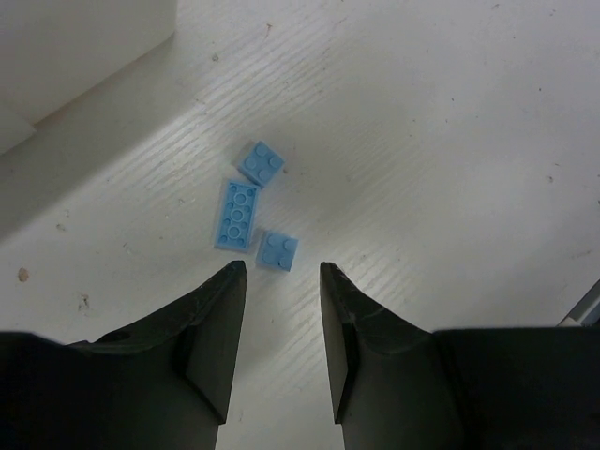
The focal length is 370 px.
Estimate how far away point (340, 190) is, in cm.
19.1
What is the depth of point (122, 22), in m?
0.130
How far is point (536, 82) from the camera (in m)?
0.227
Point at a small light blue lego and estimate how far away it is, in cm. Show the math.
Pixel: (263, 163)
Endpoints: (249, 178), (272, 151)
Apparent size = sqrt((272 - 249)**2 + (178 - 151)**2) = 35 px
Real size ~ 1.7 cm
Distance = focal length * real size / apparent size = 370 * 1.7 / 35 = 18.0 cm
